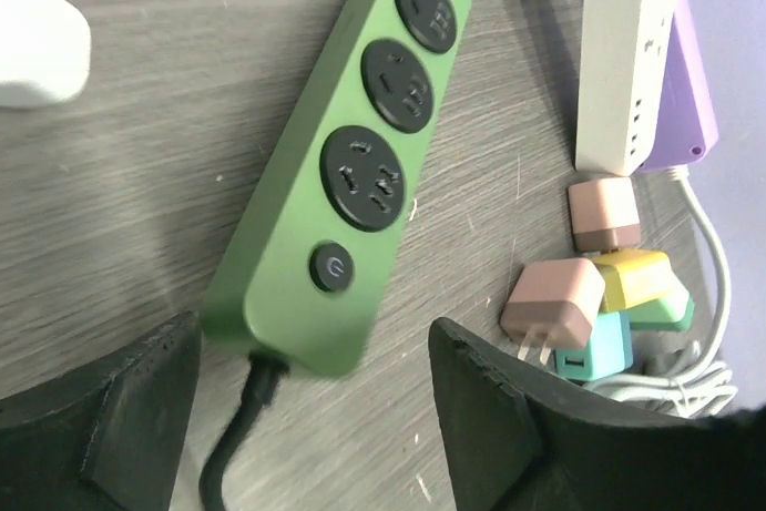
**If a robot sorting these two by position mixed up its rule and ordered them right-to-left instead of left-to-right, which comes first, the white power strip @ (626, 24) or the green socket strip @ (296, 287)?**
The white power strip.

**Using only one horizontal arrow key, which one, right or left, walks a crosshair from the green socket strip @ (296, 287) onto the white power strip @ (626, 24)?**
Right.

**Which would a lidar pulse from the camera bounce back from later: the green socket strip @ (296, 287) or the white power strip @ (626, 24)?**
The white power strip.

